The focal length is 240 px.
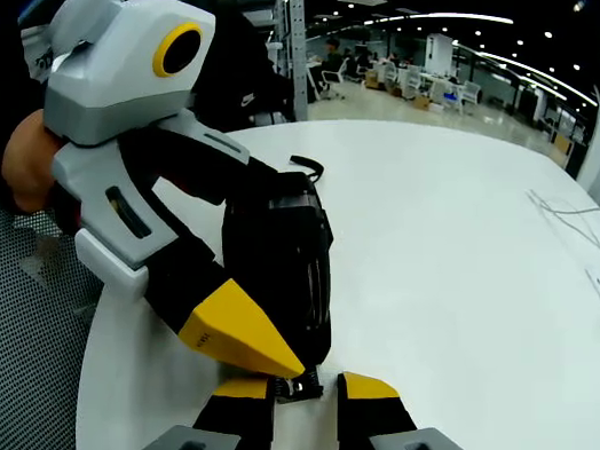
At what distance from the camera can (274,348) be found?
7.8 cm

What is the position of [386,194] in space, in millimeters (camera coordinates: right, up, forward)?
(86, 32, 230)

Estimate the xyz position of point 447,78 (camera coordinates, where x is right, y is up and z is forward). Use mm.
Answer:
(2603, 2781, 3225)

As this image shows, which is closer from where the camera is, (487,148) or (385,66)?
(487,148)

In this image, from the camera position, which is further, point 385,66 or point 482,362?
point 385,66

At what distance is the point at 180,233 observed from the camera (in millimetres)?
87

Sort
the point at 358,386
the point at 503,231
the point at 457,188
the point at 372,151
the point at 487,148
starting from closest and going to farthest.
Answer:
the point at 358,386 < the point at 503,231 < the point at 457,188 < the point at 372,151 < the point at 487,148

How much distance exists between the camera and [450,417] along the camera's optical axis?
3.29 inches

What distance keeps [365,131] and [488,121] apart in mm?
4438

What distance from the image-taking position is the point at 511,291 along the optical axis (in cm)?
13.7

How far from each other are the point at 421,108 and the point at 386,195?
3861 mm

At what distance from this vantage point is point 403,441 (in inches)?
1.54

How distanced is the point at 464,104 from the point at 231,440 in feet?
16.327

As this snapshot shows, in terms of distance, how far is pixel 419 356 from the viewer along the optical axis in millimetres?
116

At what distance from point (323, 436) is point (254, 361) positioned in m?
0.066

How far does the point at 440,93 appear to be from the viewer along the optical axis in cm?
311.8

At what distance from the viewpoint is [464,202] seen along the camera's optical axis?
22.0 centimetres

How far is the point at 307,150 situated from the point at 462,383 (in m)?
0.331

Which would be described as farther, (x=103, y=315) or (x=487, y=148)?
(x=487, y=148)

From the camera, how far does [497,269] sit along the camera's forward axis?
154mm

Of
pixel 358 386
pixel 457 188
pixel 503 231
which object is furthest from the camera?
pixel 457 188

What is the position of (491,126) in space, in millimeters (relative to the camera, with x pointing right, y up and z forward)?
(3175, 1800, 2898)

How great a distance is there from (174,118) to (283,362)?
0.148m
